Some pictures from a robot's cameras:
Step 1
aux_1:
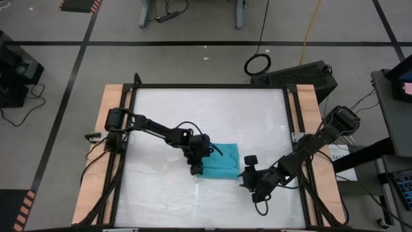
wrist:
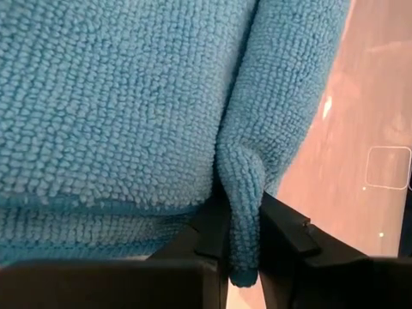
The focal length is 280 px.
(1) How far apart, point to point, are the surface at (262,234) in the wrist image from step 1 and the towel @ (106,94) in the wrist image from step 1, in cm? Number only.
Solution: 6.1
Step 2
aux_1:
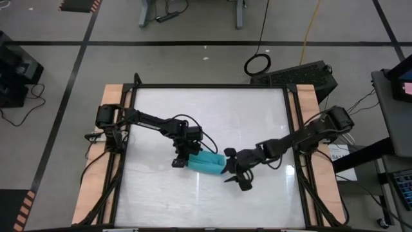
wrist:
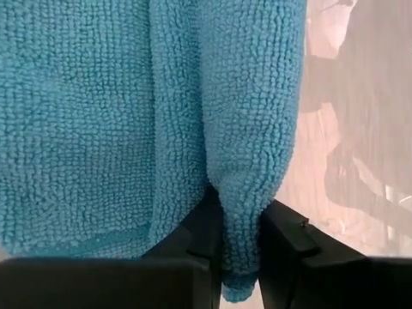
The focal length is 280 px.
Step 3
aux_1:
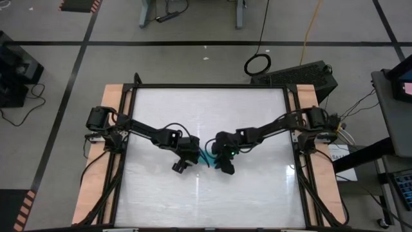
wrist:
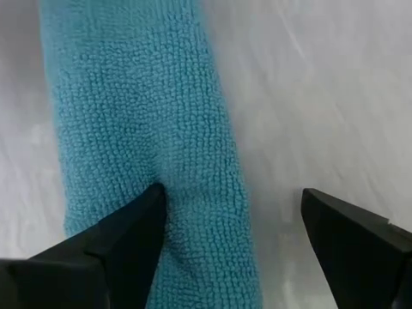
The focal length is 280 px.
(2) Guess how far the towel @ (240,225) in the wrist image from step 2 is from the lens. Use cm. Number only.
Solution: 8.2
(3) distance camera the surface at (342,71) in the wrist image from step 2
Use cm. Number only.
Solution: 16.7
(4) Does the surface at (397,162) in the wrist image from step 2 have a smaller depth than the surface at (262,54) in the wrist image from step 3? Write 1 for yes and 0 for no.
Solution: 0
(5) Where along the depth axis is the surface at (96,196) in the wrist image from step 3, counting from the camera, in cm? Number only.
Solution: 10.8
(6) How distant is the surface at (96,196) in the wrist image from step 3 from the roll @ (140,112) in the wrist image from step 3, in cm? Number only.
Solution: 3.7
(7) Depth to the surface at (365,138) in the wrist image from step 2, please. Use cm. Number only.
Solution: 18.4
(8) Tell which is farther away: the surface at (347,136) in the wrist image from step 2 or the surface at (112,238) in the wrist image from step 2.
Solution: surface at (347,136) in the wrist image from step 2
